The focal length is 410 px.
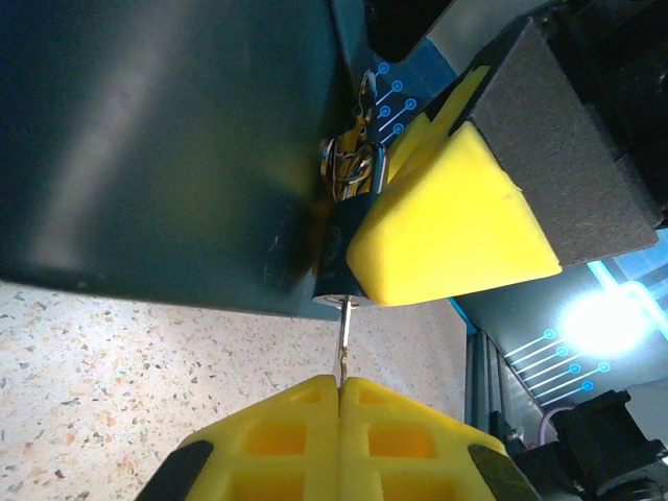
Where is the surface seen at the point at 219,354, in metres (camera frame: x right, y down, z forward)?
(-0.066, 0.060, 0.233)

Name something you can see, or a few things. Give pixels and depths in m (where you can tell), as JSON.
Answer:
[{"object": "starry tin", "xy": [157, 136]}, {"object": "padlock", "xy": [339, 245], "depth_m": 0.096}, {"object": "key", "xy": [341, 339]}]

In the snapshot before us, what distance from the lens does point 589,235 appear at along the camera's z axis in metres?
0.088

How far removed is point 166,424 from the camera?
0.609ft

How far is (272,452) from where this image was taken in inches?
2.93

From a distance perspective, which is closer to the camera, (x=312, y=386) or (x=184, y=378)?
(x=312, y=386)

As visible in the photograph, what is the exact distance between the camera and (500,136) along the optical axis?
8.3cm

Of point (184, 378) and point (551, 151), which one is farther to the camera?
point (184, 378)

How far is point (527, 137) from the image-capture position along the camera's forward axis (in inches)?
3.36

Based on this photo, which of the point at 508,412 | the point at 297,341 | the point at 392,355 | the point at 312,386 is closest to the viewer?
the point at 312,386

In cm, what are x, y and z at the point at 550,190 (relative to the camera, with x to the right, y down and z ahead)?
(4.6, -1.3, 8.6)

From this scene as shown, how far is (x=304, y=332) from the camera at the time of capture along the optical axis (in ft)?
1.013

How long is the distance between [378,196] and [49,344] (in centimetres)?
15.6

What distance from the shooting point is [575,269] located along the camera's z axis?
0.641m

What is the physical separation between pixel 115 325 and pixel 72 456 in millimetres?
60

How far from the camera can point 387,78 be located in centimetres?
66.7

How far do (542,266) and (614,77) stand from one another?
2.24 inches

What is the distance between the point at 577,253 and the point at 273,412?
0.070m
